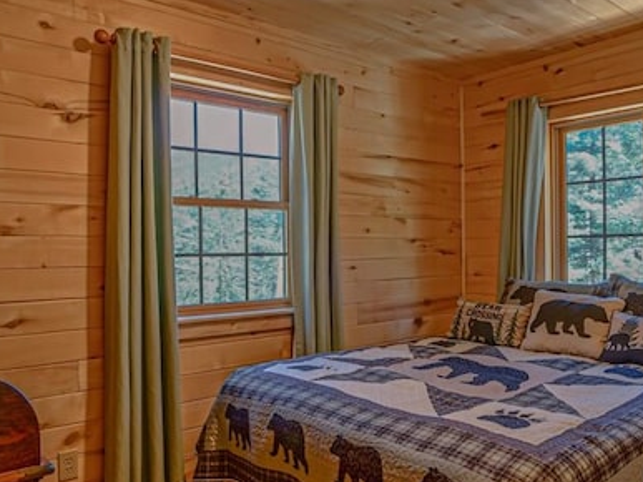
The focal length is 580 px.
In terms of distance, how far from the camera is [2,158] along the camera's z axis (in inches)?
87.6

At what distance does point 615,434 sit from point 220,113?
7.31 feet

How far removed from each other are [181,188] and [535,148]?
2.11 meters

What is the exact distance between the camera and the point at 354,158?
11.2 feet

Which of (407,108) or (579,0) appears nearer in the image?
(579,0)

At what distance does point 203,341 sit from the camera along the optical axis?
9.13 feet

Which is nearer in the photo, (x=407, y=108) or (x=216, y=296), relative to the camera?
(x=216, y=296)

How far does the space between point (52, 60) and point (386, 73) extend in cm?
194

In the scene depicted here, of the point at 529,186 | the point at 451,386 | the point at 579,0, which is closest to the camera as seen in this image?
the point at 451,386

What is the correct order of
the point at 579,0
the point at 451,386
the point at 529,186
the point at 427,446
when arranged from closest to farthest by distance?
the point at 427,446 → the point at 451,386 → the point at 579,0 → the point at 529,186

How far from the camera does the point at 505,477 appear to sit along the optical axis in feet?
4.71

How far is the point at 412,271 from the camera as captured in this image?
3.69m

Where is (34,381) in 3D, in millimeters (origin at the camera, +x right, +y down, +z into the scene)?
(-1121, 549, 2272)

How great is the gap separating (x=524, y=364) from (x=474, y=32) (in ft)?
5.85

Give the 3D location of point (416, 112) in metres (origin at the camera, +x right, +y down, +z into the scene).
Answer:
(0.61, -0.83, 3.74)

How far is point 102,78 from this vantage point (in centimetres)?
246

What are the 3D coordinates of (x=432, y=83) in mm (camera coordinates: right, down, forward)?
(740, -1041, 3839)

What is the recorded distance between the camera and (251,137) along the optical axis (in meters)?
3.06

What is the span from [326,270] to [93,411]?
1.28 meters

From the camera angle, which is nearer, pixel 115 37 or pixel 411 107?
pixel 115 37

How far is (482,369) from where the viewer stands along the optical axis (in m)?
2.45

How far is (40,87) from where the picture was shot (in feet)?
7.59

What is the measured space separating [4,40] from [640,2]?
2822 millimetres
